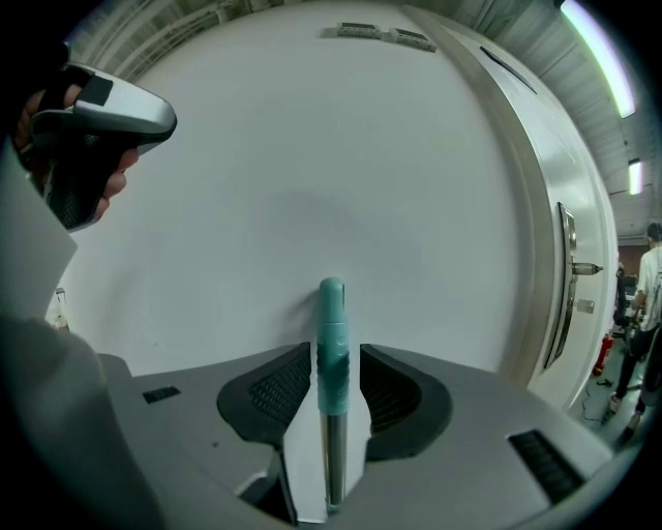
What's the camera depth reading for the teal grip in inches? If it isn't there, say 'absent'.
approximately 3.8 inches

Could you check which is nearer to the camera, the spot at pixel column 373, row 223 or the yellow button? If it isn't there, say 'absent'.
absent

